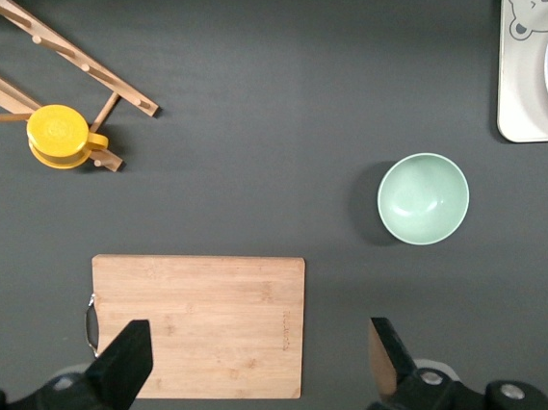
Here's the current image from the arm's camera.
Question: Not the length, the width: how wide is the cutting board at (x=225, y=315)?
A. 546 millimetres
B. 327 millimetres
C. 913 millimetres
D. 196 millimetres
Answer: B.

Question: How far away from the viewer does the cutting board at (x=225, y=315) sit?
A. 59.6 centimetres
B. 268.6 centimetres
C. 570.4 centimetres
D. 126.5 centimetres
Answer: A.

